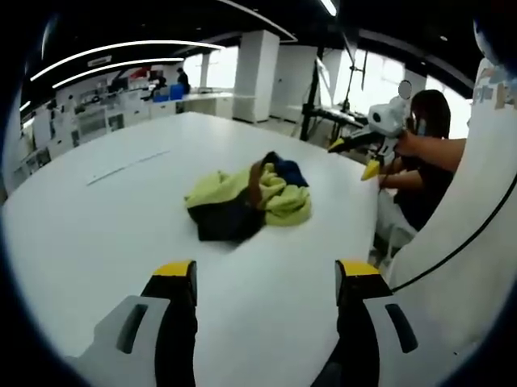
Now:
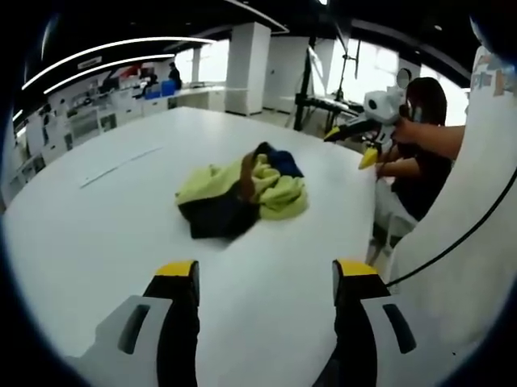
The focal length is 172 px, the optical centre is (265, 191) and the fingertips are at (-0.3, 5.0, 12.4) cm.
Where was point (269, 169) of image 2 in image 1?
[276, 178]
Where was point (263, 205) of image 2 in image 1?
[269, 212]
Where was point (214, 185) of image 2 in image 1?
[223, 190]
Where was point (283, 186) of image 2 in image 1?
[289, 195]
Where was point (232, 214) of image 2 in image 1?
[240, 219]
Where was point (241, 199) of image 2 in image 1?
[249, 205]
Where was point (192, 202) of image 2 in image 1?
[201, 206]
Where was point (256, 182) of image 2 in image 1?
[263, 190]
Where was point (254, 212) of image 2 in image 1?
[260, 218]
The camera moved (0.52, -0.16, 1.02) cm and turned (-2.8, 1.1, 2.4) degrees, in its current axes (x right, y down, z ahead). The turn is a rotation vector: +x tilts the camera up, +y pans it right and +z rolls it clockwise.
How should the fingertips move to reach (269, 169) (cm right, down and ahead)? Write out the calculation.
Match in image 1: (276, 178)
Lens distortion: small
Corrected for the turn = (276, 178) rotated by (2.8, -1.1, -2.4) degrees = (272, 169)
Shift in x = 272 - 269 = 3 px, too small to triangulate
Estimated depth ≈ 29.1 cm
Right of the camera = (x - centre x) · depth / focal length = (269 - 265) · 29.1 / 172 = 0.7 cm
Down from the camera = (y - centre y) · depth / focal length = (169 - 191) · 29.1 / 172 = -3.7 cm
From the fingertips = (right, down, depth) - fingertips = (0.7, -3.7, 29.1) - (-0.3, 5.0, 12.4) = (1.0, -8.7, 16.7) cm
Would the fingertips close on that exact spot? no
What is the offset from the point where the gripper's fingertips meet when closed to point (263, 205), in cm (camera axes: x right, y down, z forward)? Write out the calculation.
Match in image 1: (269, 212)
Lens distortion: small
Corrected for the turn = (269, 212) rotated by (2.8, -1.1, -2.4) degrees = (266, 203)
Shift in x = 266 - 263 = 3 px, too small to triangulate
Estimated depth ≈ 26.4 cm
Right of the camera ≈ -0.3 cm
Down from the camera ≈ 2.3 cm
From the fingertips = (right, down, depth) - fingertips = (-0.3, 2.3, 26.4) - (-0.3, 5.0, 12.4) = (0.0, -2.7, 14.0) cm
Would the fingertips close on that exact spot? no
